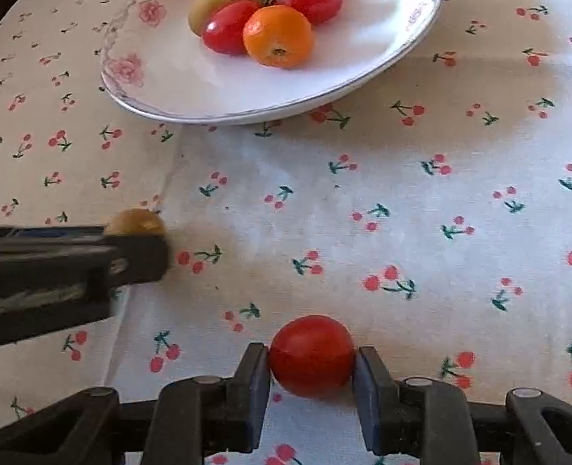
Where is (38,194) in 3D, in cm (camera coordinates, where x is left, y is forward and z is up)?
(13.8, 25.3, 2.1)

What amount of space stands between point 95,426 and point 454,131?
189 mm

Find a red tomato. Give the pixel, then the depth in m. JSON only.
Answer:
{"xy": [312, 356], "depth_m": 0.135}

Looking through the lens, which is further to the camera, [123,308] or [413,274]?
[123,308]

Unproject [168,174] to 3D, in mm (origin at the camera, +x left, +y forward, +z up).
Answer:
(57, 238, 29)

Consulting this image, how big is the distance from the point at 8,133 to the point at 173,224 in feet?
0.52

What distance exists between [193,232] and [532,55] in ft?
0.61

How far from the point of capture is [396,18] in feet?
0.79

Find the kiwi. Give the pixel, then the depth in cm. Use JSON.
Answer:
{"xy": [135, 220], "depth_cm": 20.0}

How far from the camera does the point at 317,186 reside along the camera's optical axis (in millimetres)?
214

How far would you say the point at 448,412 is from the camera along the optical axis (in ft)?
0.27

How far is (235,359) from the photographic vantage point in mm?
185

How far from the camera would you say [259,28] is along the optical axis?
22.3 cm

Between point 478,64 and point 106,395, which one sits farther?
point 478,64

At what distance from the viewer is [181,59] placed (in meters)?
0.27

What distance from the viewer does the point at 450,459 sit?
67 mm

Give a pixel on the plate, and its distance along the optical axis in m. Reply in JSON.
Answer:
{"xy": [184, 92], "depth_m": 0.250}

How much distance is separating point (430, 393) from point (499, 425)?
0.01 meters

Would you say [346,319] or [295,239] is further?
[295,239]

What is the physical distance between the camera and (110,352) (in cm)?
19.8
